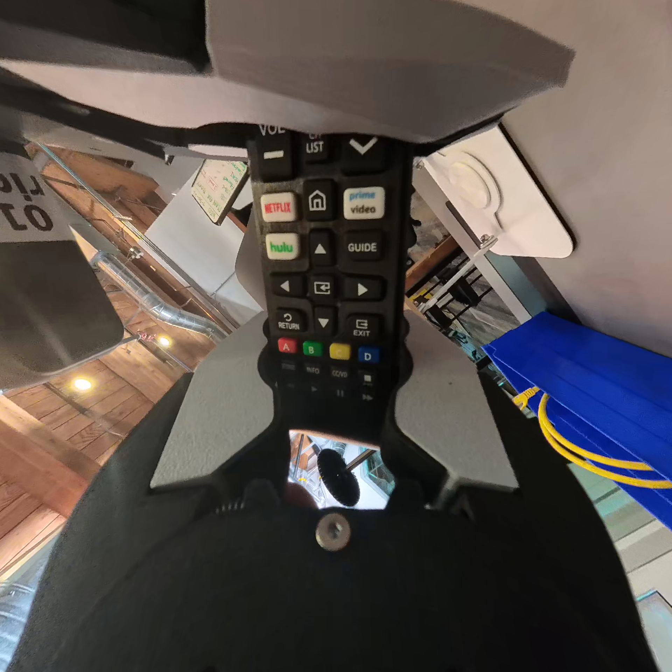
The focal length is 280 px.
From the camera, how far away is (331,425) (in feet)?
0.329

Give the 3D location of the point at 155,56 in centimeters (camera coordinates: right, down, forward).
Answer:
(-2.8, -4.3, 4.3)

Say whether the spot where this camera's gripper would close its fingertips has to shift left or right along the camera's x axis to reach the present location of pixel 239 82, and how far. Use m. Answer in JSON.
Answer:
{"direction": "left", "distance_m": 0.017}

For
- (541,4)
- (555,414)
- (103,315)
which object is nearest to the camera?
(103,315)

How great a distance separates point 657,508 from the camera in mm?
351

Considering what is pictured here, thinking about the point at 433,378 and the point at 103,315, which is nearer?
the point at 433,378

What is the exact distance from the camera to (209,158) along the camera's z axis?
0.118 m

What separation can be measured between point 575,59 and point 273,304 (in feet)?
0.746

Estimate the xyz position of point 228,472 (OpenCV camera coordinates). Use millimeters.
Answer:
(-24, 30, 63)

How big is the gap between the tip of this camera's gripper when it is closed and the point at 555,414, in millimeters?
553

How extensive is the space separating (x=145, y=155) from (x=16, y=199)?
47 millimetres

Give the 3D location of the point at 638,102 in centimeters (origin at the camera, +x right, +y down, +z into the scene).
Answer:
(16.4, -12.7, 15.3)

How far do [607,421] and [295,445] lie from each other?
4136 millimetres

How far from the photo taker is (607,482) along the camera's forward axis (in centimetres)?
397.1

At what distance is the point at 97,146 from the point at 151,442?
102 millimetres

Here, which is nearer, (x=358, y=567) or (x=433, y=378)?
(x=358, y=567)

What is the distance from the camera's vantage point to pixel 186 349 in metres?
4.116

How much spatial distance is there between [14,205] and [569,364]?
46.7 centimetres

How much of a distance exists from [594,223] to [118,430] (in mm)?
3421

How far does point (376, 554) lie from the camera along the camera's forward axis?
46 mm

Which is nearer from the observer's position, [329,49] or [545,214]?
[329,49]

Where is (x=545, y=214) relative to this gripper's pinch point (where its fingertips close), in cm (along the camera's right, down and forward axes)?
(19.8, -10.5, 12.5)

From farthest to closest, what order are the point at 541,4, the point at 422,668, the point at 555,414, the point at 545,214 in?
the point at 555,414
the point at 545,214
the point at 541,4
the point at 422,668

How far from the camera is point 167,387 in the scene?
3.035 metres

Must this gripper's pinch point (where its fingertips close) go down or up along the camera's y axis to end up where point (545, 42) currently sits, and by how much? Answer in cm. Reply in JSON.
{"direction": "up", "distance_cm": 4.1}

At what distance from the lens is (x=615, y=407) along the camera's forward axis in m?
0.274

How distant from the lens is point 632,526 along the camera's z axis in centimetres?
351.1
